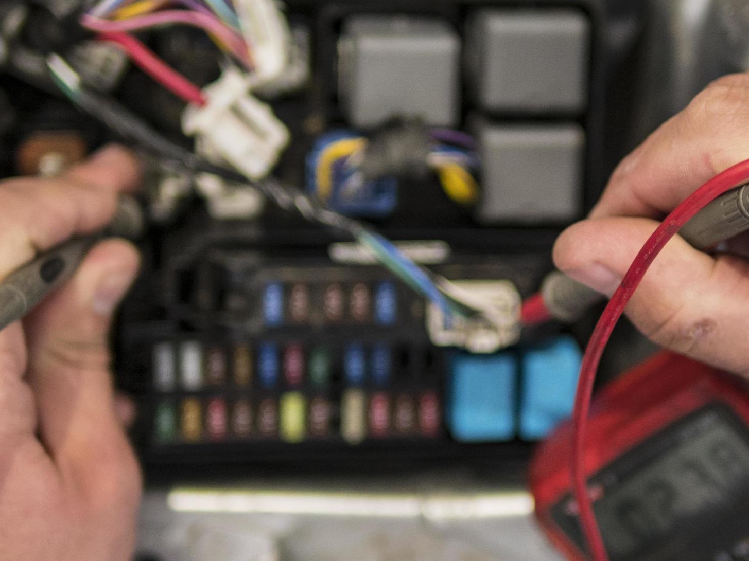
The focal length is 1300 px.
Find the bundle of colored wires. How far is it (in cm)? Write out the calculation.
Location: (265, 184)
Edge pixels: (48, 70), (477, 311)
Apparent span = √((477 - 48)² + (311 - 70)²) = 492 px
Real span ≈ 13.5 cm
Depth = focal length · real span / apparent span = 1300 · 13.5 / 492 = 35.7 cm
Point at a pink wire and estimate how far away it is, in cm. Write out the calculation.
Location: (164, 21)
Edge pixels: (79, 20), (244, 41)
Apparent span = √((244 - 79)² + (41 - 20)²) = 166 px
Real span ≈ 4.5 cm
Depth = focal length · real span / apparent span = 1300 · 4.5 / 166 = 35.2 cm
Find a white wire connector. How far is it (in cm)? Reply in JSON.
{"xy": [261, 27], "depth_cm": 34.7}
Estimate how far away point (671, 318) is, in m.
0.297
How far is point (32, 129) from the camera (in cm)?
37.3
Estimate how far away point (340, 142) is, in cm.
36.7
